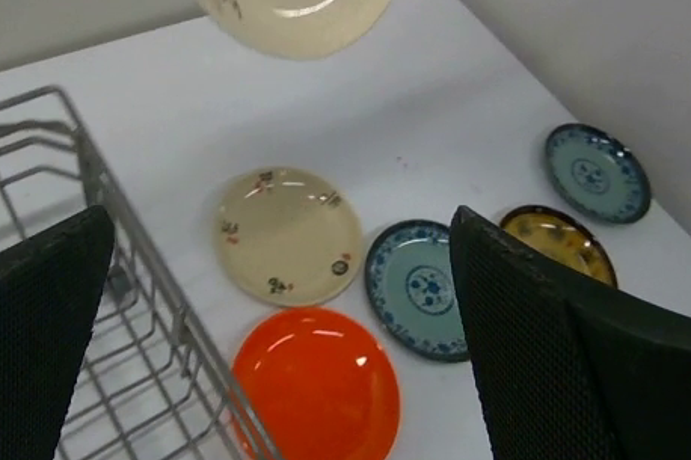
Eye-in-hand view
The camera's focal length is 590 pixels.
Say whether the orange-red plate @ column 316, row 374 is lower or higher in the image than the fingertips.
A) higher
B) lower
B

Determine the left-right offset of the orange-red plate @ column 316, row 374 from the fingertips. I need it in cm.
Right 1.9 centimeters.

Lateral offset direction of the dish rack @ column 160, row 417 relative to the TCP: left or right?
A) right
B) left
B

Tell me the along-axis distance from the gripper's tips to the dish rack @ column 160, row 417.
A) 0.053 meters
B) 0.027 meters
A

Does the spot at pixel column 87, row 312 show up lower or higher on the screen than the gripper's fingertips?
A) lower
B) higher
A

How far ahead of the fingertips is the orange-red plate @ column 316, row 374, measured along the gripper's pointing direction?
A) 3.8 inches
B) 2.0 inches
A

